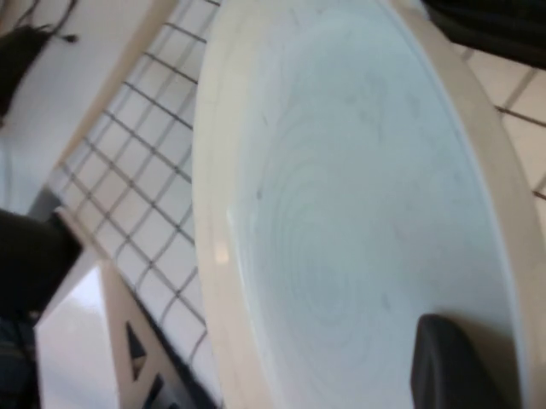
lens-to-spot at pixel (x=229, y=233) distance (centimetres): 26.2
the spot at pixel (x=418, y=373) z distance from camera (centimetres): 11.1
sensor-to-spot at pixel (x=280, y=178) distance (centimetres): 21.7
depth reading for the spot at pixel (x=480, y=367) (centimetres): 9.0
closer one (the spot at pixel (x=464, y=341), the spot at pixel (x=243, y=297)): spot at pixel (x=464, y=341)
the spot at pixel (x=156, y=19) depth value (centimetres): 55.2
